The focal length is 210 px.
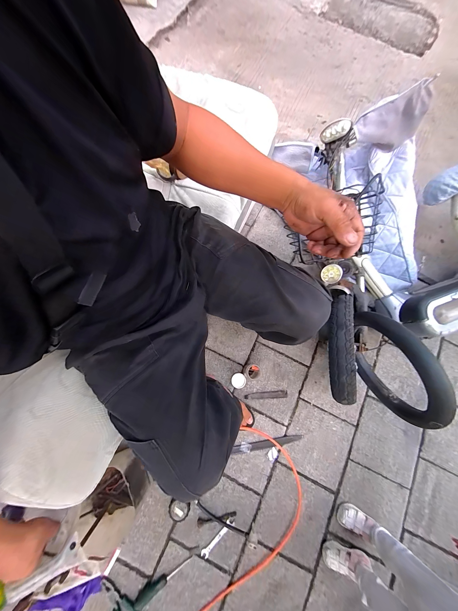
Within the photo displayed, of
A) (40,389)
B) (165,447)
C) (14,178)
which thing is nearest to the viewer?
(14,178)

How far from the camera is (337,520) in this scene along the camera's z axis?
721 mm

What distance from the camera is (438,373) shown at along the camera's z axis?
18.43 inches

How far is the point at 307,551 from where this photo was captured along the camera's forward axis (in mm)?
709

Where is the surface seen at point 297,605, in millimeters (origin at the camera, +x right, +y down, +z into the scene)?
(221, 972, 671)

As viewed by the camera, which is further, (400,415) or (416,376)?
(416,376)

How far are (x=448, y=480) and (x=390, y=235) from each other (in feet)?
3.096

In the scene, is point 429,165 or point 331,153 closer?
point 331,153

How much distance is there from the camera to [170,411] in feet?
1.230

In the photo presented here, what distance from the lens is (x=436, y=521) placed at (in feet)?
2.406

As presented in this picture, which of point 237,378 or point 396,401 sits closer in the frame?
point 396,401

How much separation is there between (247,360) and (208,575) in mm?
709

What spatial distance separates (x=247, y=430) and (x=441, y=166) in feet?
5.407

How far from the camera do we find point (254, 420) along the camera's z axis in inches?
32.00

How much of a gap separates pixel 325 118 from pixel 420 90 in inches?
23.18

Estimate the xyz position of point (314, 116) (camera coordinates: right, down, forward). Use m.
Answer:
(0.469, -1.035, 1.134)

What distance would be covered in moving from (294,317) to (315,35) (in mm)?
1916

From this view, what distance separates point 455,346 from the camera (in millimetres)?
882

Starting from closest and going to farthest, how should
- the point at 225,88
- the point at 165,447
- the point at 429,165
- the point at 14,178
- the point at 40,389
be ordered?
the point at 14,178, the point at 165,447, the point at 40,389, the point at 225,88, the point at 429,165

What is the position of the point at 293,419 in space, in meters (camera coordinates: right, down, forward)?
(0.254, 0.449, 0.817)

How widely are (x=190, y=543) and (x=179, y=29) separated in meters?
2.539

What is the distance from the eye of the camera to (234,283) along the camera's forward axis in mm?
400

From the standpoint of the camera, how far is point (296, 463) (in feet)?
2.543
